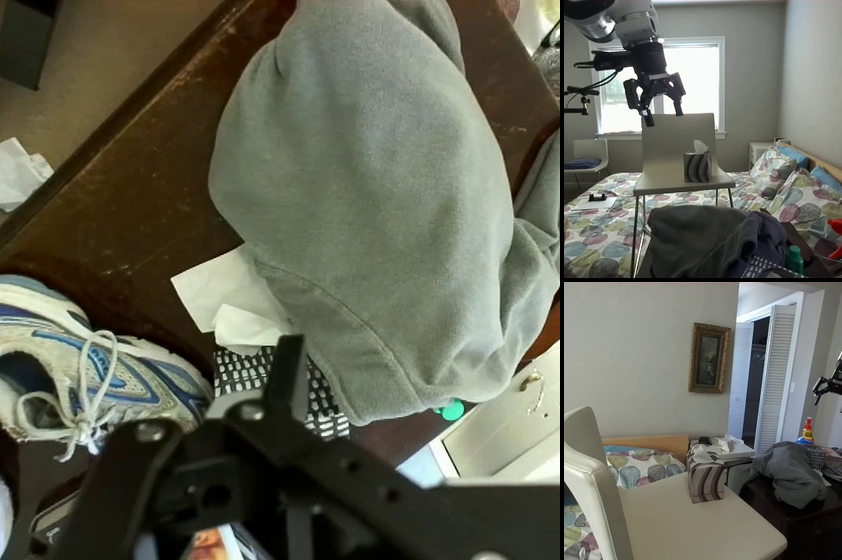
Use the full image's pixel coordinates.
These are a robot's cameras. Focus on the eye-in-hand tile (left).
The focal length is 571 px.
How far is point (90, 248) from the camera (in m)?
0.517
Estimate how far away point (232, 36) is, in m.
0.457
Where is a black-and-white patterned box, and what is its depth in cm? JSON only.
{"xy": [242, 371], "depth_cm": 57.5}
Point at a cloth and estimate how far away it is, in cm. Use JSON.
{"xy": [368, 194], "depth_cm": 42.4}
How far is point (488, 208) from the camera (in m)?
0.427
